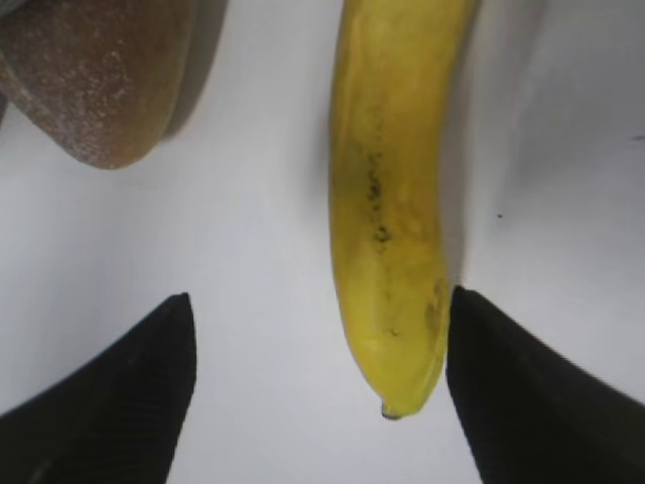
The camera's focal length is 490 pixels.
To be level with the bread seen at (102, 82), the gripper must still advance 5.0 centimeters.
Relative to my fingers, the banana seen at (393, 202) is on my right.
To be level with the banana seen at (393, 202), the gripper must still advance 2.8 centimeters.
Getting the TCP in line with the bread seen at (102, 82) takes 6.2 centimeters left and 5.1 centimeters up.
In tool coordinates, the vertical delta from the gripper's pointing axis to the banana seen at (393, 202) is 2.1 centimeters up.
